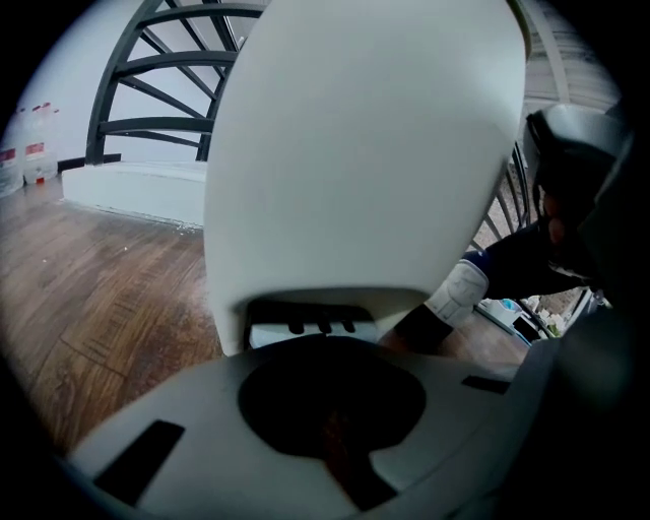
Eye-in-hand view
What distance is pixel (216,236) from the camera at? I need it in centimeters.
6.2 cm
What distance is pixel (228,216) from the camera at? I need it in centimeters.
6.1 cm
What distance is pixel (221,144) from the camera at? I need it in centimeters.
5.7 cm
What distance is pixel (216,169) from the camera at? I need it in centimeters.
5.9 cm
